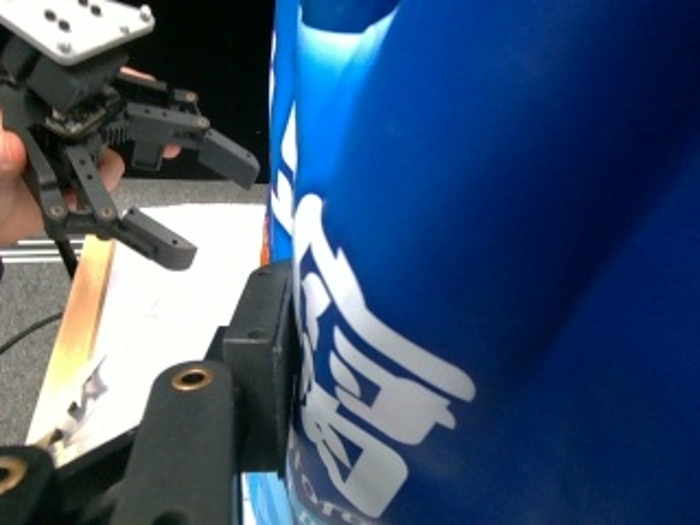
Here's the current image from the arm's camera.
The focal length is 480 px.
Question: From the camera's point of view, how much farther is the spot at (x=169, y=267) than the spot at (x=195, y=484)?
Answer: about 19.6 cm

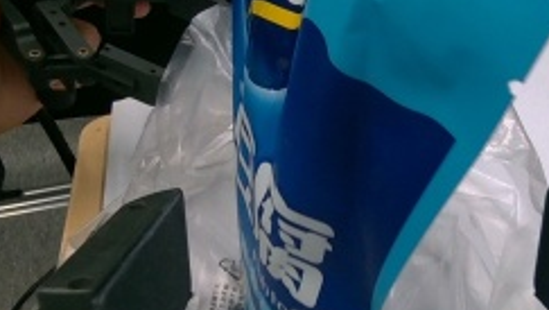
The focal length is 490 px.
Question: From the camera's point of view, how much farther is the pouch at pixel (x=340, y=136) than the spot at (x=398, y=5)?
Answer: about 2.8 cm

